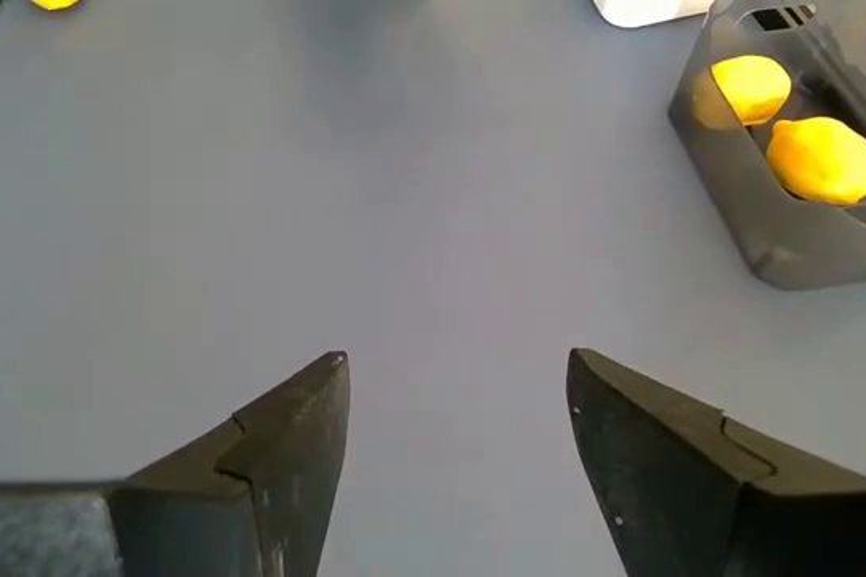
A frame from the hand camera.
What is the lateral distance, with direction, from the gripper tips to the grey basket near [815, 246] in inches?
Right: 9.0 inches.
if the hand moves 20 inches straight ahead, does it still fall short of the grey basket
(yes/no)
No.
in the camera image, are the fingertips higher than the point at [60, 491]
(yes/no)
Yes.
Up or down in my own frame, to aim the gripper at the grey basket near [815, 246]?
Down.
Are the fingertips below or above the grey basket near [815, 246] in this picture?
Below.
